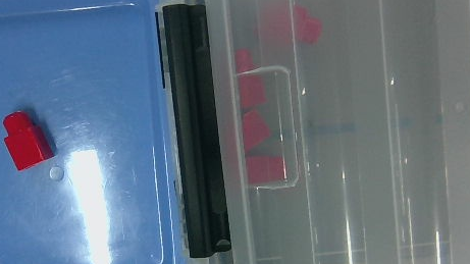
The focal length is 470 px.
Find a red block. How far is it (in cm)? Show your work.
Location: (27, 145)
Edges: (11, 113), (36, 163)
Apparent size = √((36 − 11)² + (163 − 113)²) = 56 px
Actual size ≈ 5.8 cm
Depth = focal length × actual size ÷ apparent size = 470 × 5.8 ÷ 56 = 48.7 cm
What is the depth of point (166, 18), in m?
0.319
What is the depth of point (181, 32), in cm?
31.8
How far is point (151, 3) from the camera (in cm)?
46.9
